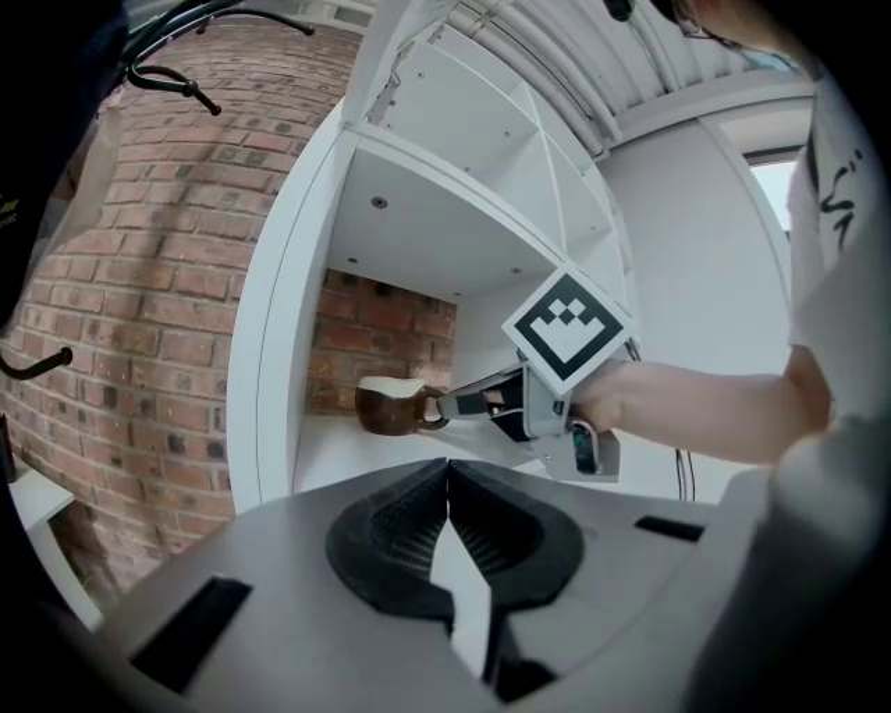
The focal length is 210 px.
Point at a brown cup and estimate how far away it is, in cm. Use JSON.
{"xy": [391, 407], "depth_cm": 23.6}
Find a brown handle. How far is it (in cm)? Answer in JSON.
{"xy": [428, 392], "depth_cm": 25.7}
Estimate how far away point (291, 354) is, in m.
0.09
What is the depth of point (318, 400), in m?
0.35
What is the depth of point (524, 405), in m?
0.14
